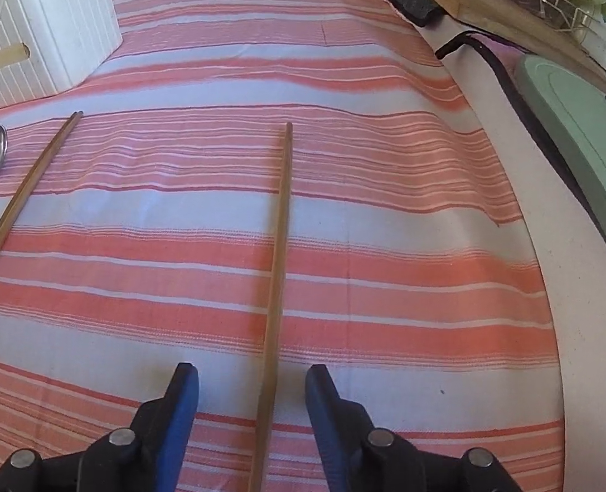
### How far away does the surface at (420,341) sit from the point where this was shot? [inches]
5.1in

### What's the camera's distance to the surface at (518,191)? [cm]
16.9cm

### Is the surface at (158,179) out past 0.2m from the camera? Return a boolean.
false

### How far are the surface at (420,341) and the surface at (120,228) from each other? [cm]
14.8cm

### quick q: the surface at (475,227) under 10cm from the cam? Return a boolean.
false

